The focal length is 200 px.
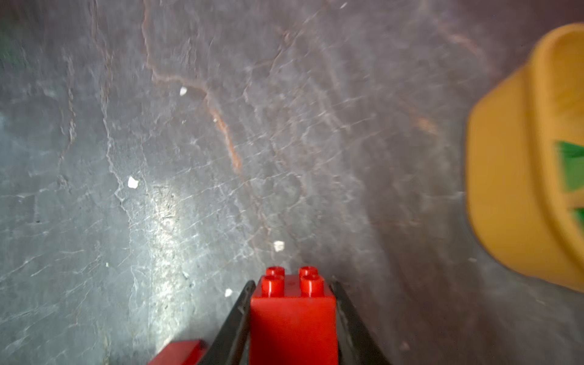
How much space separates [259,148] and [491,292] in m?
0.200

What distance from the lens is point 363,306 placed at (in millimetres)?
141

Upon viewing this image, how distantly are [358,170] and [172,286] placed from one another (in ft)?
0.510

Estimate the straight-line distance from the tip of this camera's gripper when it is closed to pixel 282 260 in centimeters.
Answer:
5.1

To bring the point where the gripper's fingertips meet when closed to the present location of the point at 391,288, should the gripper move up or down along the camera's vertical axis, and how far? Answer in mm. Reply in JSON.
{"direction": "down", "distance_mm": 24}

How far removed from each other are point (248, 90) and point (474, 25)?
0.254 meters

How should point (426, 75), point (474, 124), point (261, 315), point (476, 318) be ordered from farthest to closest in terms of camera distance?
point (426, 75)
point (474, 124)
point (476, 318)
point (261, 315)

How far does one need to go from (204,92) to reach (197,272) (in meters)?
0.134

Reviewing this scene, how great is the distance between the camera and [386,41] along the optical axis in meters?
0.206

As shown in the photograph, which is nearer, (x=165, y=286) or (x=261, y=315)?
(x=261, y=315)

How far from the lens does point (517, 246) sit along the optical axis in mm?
126

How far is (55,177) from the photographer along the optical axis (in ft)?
0.486

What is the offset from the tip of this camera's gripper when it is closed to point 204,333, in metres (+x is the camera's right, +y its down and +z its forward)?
(-0.052, 0.042, 0.036)

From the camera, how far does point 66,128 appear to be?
0.158 metres

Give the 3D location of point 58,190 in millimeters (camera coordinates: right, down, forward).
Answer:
(-164, 9, 146)

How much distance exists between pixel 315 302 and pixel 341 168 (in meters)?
0.108

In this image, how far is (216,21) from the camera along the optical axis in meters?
0.197

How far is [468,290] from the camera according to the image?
14.9 centimetres

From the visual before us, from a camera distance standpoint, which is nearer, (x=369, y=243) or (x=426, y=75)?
(x=369, y=243)

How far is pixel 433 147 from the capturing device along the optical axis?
0.178m

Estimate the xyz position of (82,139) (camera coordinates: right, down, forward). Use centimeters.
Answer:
(-15.8, -2.7, 15.7)

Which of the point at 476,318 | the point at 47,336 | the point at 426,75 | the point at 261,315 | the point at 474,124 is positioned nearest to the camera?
the point at 261,315

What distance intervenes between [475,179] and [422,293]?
0.089 meters

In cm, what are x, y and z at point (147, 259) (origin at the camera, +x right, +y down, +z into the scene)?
(-9.5, 5.2, 13.9)

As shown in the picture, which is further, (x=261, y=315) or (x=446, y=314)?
(x=446, y=314)

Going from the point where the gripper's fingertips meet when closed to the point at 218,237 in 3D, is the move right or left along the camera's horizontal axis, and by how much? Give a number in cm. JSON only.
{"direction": "left", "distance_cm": 4.9}

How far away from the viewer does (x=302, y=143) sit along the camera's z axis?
0.170 metres
